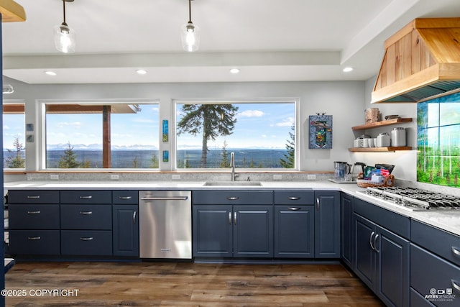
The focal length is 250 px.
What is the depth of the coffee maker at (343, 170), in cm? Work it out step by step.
Opposite edges: (342, 161), (342, 180)
Real size ~ 25.0 cm
Size in pixels = 180 - 161 = 19 px
Distance = focal length * real size / size in pixels = 250 * 25.0 / 19 = 328.9 cm
